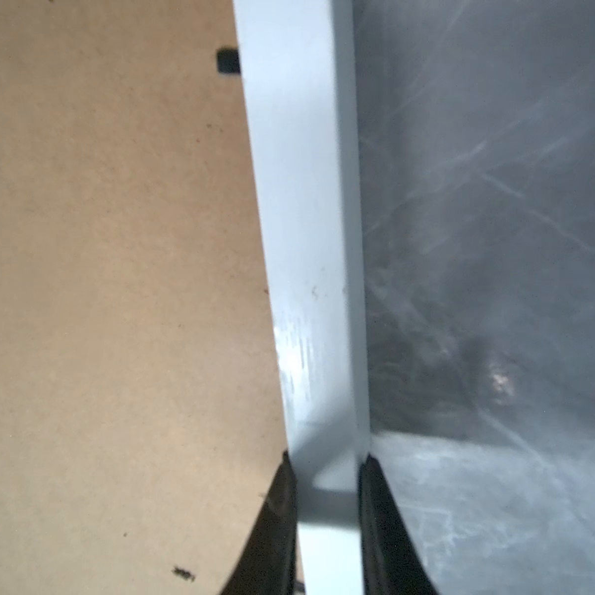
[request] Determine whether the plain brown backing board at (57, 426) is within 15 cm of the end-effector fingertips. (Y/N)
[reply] Y.
